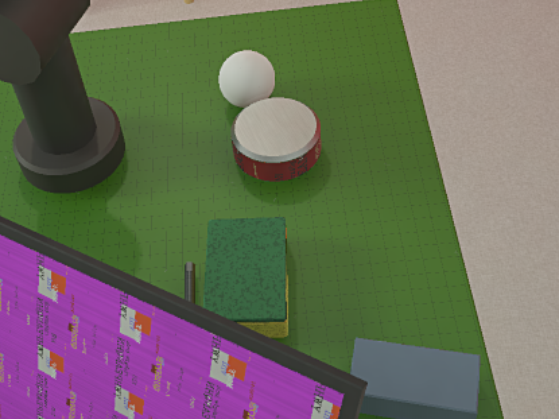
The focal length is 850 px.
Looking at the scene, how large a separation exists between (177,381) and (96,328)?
6.4 centimetres

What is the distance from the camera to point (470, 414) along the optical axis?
0.622 metres

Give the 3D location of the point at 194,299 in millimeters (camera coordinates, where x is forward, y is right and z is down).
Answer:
(714, -72, 77)

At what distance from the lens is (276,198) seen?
2.608ft

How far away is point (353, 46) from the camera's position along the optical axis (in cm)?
92.3

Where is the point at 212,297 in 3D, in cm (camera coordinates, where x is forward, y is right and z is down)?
(69.2, -5.5, 7.2)

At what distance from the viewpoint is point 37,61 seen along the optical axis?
67.7cm

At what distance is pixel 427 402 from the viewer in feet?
2.052

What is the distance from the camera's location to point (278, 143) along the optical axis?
79.1 cm

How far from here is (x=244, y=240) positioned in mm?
727

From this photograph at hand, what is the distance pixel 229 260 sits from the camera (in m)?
0.714

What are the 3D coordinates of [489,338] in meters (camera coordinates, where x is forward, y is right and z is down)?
(1.571, 0.378, 0.235)

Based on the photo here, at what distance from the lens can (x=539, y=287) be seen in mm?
1636
